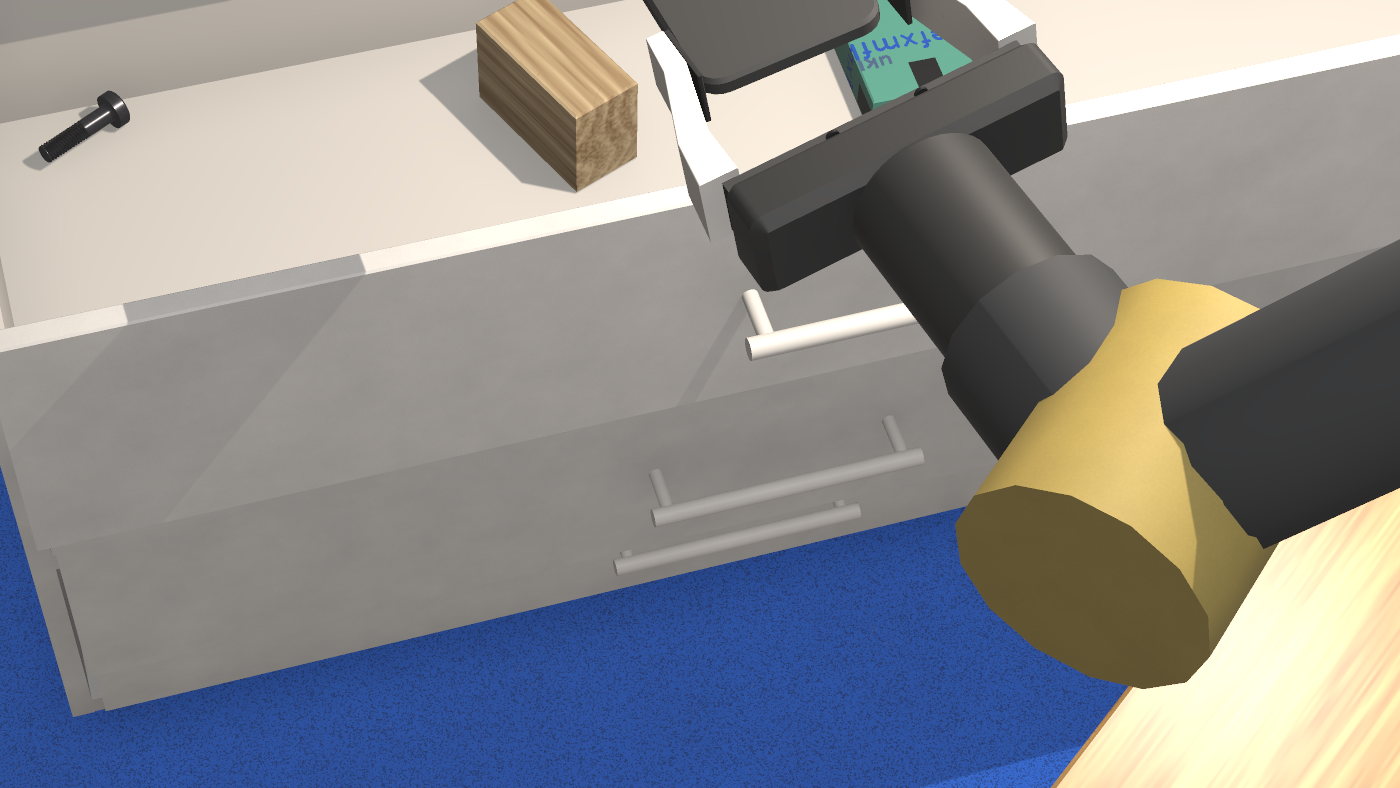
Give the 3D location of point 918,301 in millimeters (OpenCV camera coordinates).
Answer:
(70, -30, 931)

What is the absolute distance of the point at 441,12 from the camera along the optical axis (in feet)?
4.97

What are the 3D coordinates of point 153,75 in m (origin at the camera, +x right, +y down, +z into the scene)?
(-0.281, -0.163, 1.489)

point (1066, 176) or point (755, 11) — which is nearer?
point (755, 11)

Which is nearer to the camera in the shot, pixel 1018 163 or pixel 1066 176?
pixel 1018 163

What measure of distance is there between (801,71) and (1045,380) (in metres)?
0.67

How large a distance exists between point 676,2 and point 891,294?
363 mm

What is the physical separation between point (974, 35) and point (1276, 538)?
0.771 ft

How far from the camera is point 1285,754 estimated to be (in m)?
1.01

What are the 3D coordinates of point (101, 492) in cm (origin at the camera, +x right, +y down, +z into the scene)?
(-27.0, 4.4, 130.9)

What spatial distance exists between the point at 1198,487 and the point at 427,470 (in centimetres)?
82.9

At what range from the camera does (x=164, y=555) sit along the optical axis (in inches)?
63.10

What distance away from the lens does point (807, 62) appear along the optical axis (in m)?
1.52

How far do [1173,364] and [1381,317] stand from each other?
73mm

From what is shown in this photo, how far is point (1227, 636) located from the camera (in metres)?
1.04

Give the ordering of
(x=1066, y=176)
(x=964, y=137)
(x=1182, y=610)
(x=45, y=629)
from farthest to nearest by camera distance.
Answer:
(x=45, y=629) > (x=1066, y=176) > (x=964, y=137) > (x=1182, y=610)

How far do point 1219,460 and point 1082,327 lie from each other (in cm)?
7.0

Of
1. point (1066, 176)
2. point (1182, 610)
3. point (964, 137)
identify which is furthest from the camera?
point (1066, 176)

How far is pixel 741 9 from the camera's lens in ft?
3.36

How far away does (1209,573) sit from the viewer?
2.739ft

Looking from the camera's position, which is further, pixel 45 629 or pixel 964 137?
pixel 45 629

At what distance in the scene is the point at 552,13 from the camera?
4.796 ft

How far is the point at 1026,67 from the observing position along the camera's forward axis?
0.97 m
